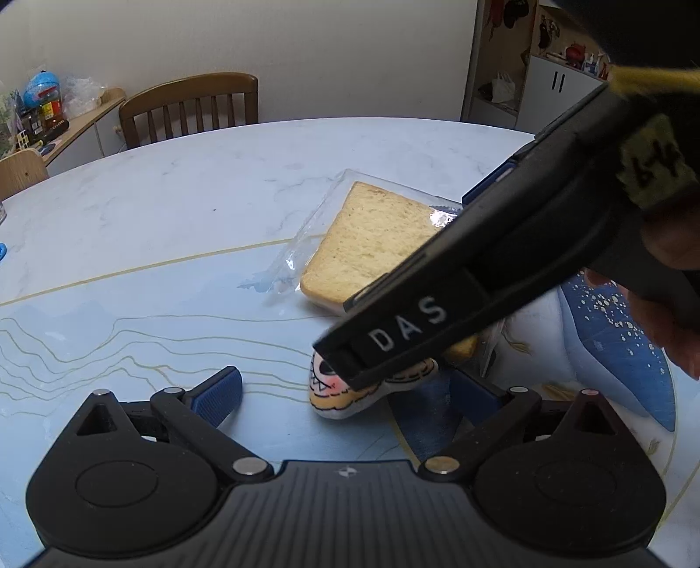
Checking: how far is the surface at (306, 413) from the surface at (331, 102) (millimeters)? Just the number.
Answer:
1119
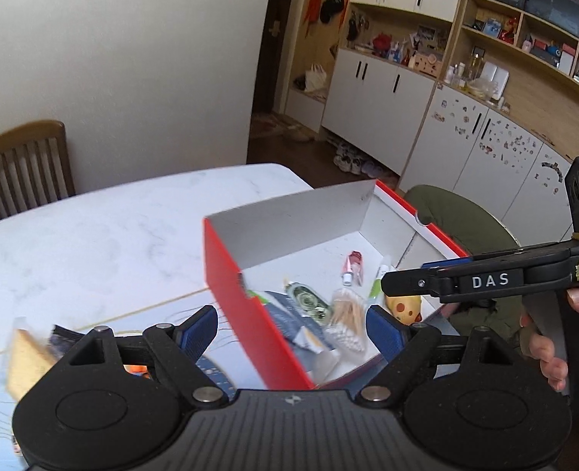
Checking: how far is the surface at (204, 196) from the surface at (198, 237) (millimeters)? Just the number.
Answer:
104
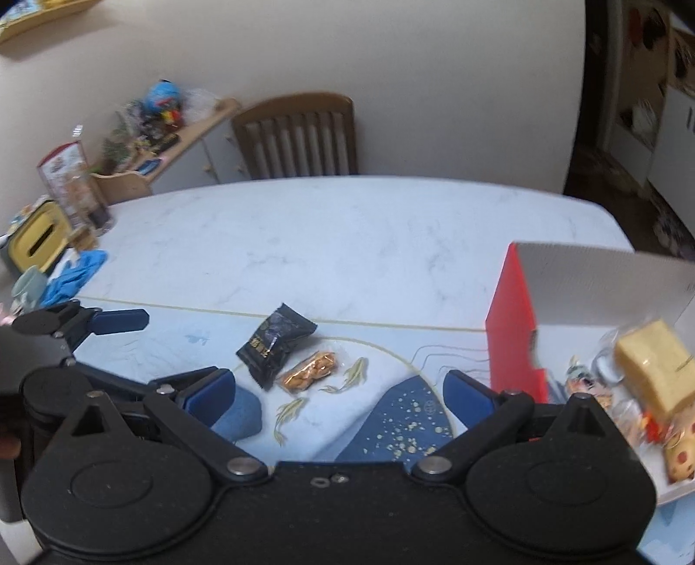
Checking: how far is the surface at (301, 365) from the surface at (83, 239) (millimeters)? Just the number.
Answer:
591
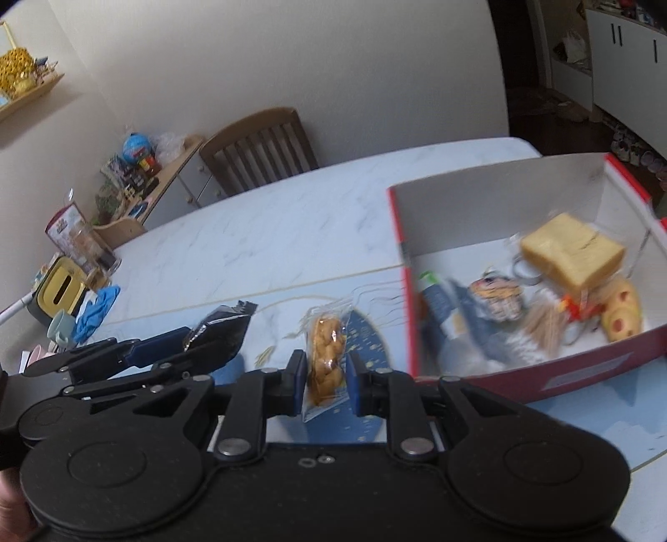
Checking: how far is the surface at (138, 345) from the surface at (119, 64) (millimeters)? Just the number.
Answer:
1371
